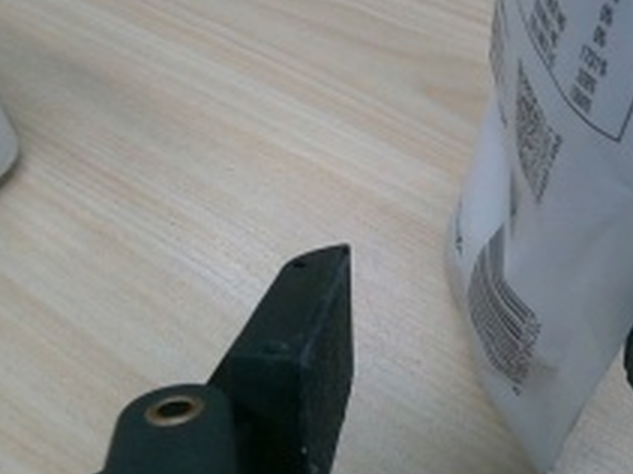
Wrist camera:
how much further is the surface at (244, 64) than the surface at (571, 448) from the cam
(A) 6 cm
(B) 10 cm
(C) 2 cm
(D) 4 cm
(B) 10 cm
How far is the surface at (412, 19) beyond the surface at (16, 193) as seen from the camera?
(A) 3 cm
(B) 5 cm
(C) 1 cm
(B) 5 cm
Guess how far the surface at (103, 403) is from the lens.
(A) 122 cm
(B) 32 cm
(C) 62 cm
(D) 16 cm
(D) 16 cm
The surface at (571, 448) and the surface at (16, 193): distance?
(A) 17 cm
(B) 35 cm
(A) 17 cm
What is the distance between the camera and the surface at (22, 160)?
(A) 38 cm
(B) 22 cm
(B) 22 cm
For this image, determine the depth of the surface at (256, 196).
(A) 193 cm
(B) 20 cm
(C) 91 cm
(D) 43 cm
(B) 20 cm
